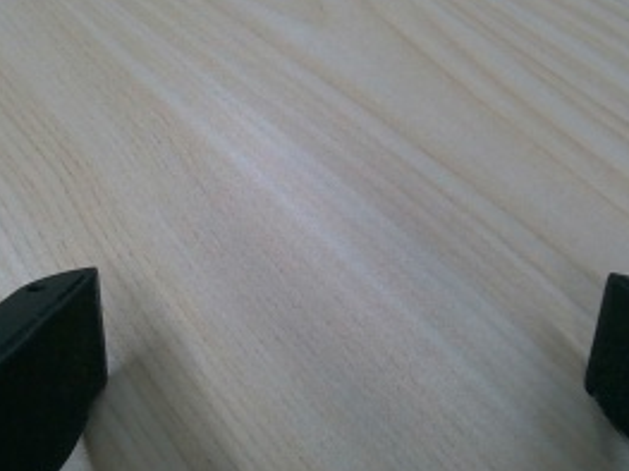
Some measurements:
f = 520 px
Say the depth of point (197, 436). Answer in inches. 3.6 in
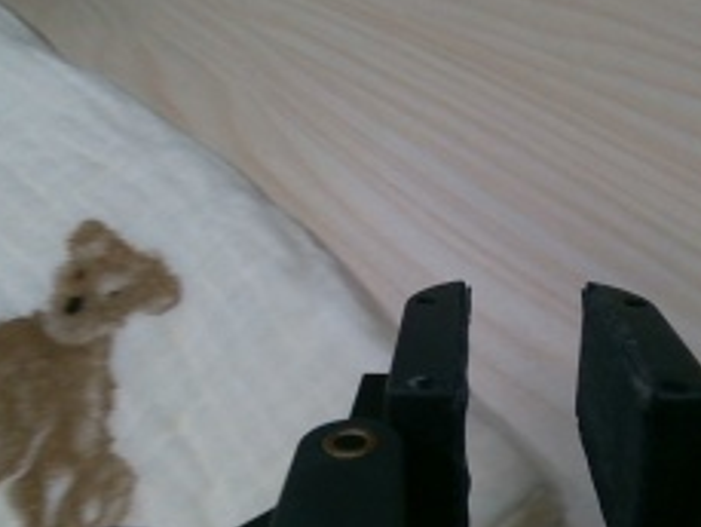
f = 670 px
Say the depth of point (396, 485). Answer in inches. 2.4 in
